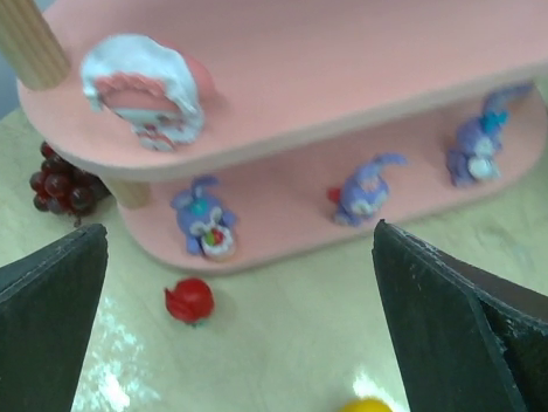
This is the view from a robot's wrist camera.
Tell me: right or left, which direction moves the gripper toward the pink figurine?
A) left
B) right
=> A
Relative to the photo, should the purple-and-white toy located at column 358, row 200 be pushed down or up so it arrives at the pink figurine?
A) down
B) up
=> B
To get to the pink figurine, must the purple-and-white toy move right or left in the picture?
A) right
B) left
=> B
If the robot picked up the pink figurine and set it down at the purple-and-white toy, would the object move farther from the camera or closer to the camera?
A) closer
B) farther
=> B
